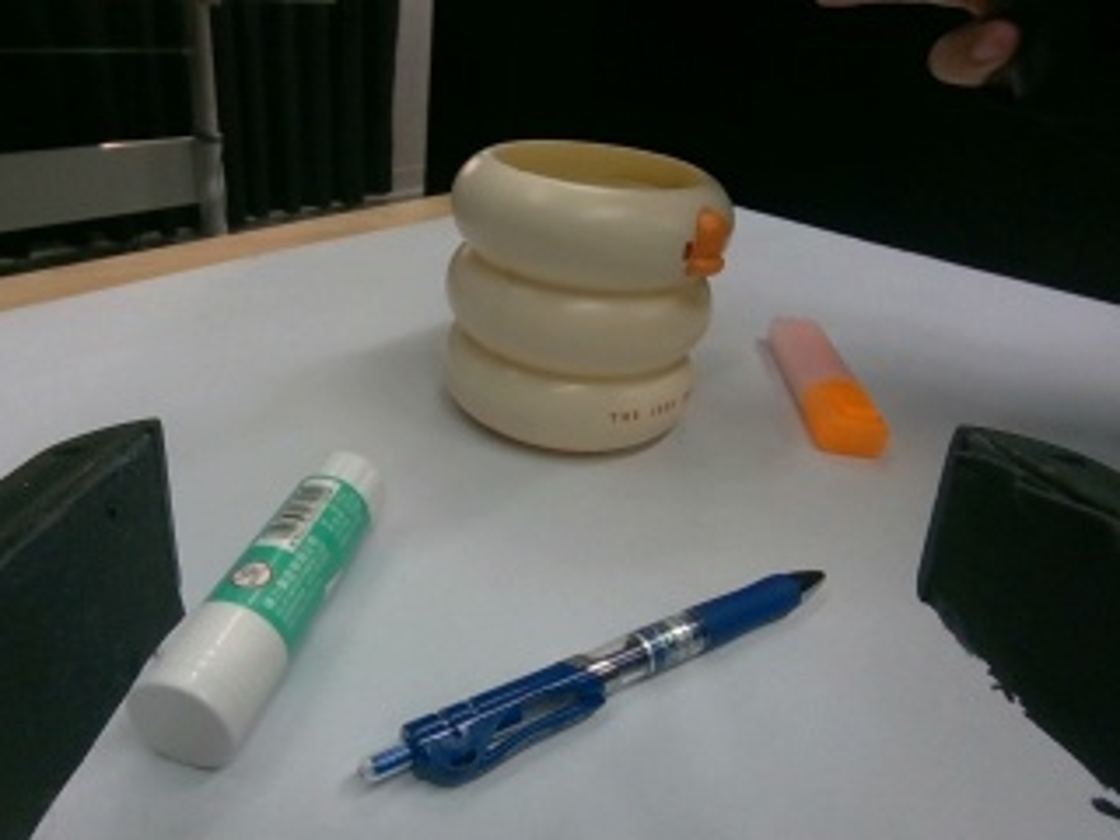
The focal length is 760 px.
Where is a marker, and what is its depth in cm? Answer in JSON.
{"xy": [838, 411], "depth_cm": 30.9}
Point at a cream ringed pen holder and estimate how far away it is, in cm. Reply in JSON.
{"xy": [593, 218], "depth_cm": 24.3}
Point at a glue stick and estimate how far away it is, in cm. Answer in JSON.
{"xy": [215, 670], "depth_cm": 16.2}
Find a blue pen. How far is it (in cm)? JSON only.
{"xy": [463, 740], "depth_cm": 17.0}
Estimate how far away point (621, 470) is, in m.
0.285
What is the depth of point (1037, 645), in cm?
7.5
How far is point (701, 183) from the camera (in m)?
0.279
